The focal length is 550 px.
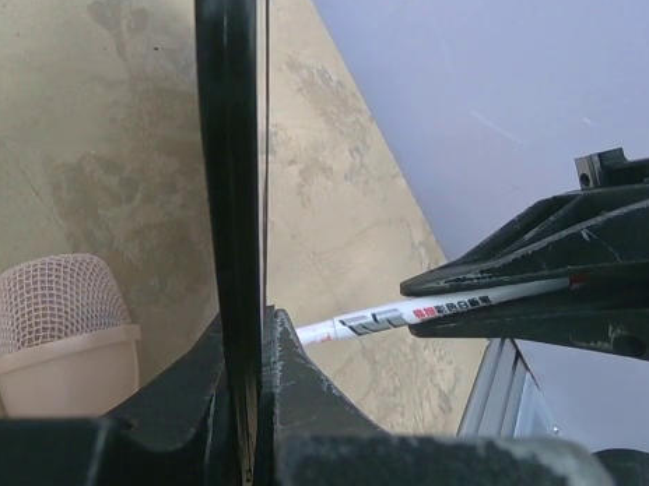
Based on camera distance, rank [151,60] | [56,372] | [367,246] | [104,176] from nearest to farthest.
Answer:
1. [56,372]
2. [104,176]
3. [151,60]
4. [367,246]

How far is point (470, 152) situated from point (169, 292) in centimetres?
40.8

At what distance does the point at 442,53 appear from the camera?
55.6 centimetres

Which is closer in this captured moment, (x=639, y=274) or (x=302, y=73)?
(x=639, y=274)

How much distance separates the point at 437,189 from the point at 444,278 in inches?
15.70

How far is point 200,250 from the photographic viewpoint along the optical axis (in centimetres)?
28.9

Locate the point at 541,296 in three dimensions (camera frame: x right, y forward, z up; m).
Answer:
(0.082, 0.213, -0.020)

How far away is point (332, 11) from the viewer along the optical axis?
1.911ft

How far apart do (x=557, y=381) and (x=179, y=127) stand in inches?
20.64

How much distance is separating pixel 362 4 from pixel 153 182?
385 millimetres

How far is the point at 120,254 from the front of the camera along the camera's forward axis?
0.246 meters

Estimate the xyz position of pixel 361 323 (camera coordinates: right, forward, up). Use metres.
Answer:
(0.015, 0.222, -0.032)

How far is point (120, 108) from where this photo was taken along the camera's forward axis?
278mm

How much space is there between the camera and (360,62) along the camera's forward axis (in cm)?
58.8

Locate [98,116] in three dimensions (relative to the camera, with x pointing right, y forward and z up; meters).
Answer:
(-0.113, 0.265, 0.064)

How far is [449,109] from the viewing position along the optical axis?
572mm

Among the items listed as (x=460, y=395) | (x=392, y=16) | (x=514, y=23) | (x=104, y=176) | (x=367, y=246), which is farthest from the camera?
(x=392, y=16)

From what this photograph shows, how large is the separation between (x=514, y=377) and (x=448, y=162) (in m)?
0.240

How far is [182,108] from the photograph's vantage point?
32.0 centimetres

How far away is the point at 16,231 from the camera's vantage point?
208 mm

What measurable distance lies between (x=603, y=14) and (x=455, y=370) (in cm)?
34.4

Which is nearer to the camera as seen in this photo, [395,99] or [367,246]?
[367,246]

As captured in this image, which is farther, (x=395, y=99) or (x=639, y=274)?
(x=395, y=99)
